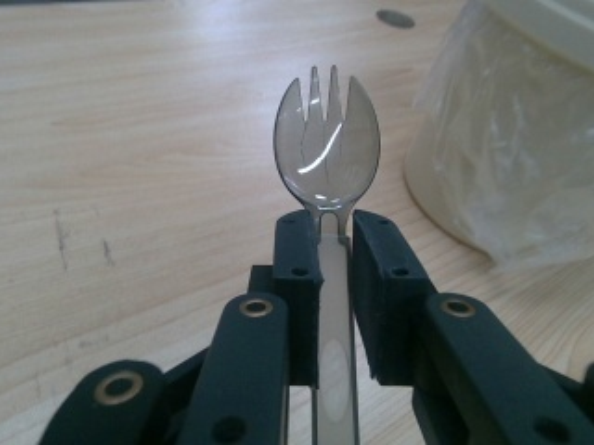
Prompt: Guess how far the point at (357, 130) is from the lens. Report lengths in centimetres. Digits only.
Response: 11.9

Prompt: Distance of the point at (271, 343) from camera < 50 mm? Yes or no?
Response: No.

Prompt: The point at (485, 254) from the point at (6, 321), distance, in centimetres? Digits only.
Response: 27.4

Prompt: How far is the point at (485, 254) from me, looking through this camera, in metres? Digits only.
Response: 0.267

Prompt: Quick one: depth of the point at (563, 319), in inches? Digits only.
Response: 9.6

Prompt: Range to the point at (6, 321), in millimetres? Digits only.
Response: 182

